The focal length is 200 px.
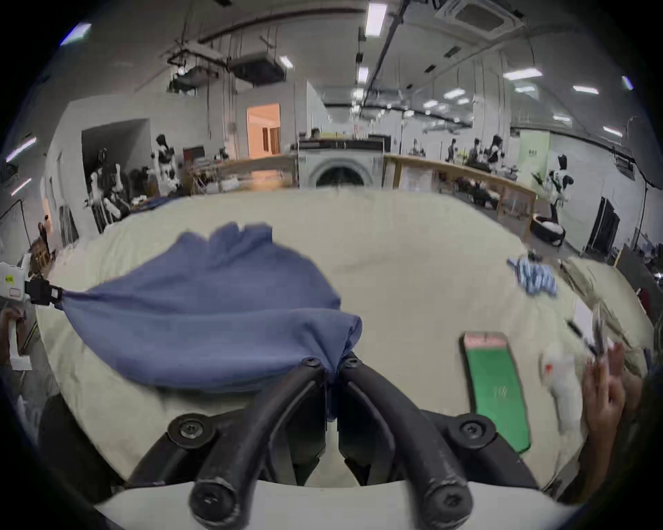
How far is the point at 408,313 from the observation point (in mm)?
240

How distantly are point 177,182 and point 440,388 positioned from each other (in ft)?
14.35

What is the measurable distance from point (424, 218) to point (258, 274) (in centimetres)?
49.8

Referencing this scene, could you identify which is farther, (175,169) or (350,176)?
(175,169)

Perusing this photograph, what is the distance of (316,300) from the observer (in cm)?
24.7

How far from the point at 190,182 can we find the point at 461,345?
521.4 centimetres

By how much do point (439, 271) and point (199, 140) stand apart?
6.67m

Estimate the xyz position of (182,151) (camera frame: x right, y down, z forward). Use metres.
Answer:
(-4.012, -3.050, 3.696)

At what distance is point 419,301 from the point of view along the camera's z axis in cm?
25.9

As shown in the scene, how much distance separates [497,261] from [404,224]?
0.26m

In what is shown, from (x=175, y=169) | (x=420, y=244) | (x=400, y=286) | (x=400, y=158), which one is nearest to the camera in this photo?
(x=400, y=286)

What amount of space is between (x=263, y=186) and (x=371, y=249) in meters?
1.75

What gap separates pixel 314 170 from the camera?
126.0 cm

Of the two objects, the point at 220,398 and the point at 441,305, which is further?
the point at 441,305

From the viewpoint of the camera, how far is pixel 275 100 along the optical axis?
4.44m

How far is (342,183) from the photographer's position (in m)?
1.33

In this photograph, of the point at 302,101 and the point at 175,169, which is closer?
the point at 175,169

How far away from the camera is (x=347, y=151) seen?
116.5cm

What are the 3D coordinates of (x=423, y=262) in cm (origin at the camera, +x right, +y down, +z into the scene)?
(17.1, -0.4, 34.2)

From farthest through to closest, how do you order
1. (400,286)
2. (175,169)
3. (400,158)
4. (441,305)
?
1. (175,169)
2. (400,158)
3. (400,286)
4. (441,305)

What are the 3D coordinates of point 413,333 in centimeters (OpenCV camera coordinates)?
(9.9, 8.2, 21.3)

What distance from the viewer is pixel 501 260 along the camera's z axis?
356mm

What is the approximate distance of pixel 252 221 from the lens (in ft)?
1.72
